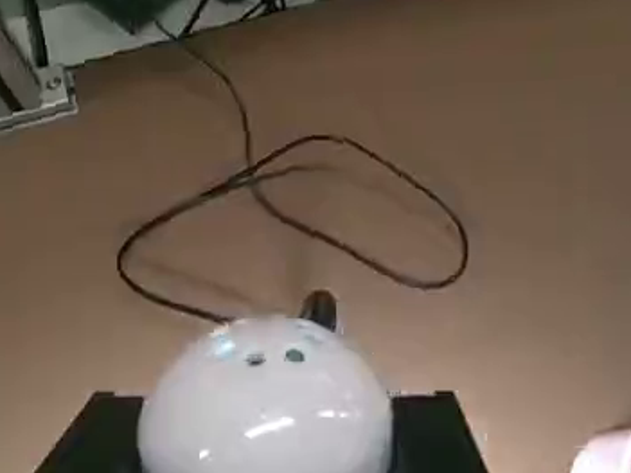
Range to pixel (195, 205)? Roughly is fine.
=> 21 inches
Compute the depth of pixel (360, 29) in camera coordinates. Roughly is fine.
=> 23 inches
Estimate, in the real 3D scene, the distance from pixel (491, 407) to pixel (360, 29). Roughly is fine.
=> 13 inches
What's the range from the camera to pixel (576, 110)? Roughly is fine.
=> 22 inches
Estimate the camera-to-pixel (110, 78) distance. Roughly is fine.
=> 23 inches
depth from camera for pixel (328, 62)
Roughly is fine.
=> 23 inches
